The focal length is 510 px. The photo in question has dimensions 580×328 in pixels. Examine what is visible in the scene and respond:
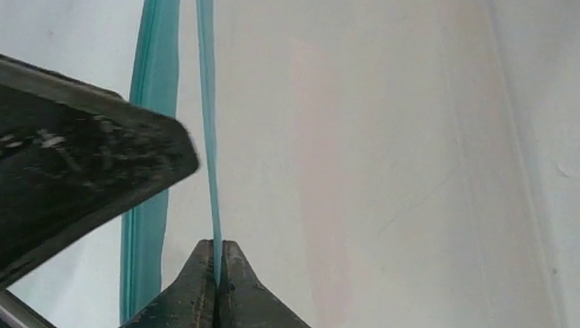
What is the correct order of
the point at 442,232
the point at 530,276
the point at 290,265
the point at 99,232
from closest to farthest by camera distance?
the point at 530,276, the point at 442,232, the point at 290,265, the point at 99,232

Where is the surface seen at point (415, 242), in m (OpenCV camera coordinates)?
(0.072, 0.047, 0.306)

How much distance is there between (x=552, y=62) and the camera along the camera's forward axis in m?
0.30

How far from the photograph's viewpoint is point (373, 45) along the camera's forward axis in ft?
1.11

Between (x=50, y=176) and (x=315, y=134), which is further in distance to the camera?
(x=315, y=134)

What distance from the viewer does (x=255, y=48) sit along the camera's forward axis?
373 millimetres

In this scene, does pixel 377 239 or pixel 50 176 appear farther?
pixel 377 239

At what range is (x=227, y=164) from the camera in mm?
365

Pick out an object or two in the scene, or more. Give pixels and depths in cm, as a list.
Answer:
- teal zipper (162,87): 39.8 cm

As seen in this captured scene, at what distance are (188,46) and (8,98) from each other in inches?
12.49

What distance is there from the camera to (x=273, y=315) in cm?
8.9

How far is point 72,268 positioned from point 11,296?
0.09 meters

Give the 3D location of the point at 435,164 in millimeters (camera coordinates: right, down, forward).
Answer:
(84, 1, 311)

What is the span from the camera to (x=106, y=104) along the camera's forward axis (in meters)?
0.10

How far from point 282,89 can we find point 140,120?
258 millimetres

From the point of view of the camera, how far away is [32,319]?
41.8 cm

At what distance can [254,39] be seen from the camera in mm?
375
